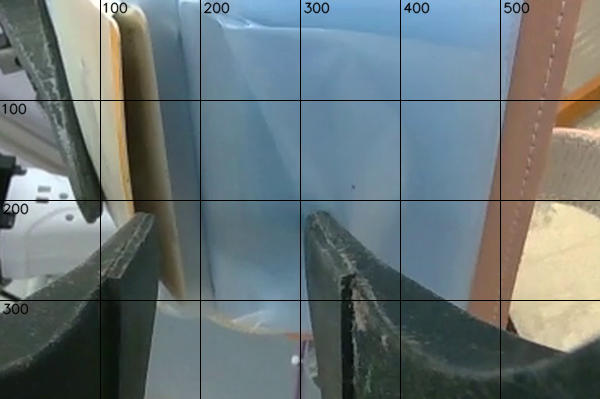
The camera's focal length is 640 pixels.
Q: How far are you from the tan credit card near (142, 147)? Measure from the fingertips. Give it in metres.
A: The gap is 0.027 metres.
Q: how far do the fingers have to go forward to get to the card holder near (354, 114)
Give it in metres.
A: Estimated 0.011 metres.
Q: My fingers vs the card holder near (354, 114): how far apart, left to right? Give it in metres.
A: From here, 0.027 metres right.
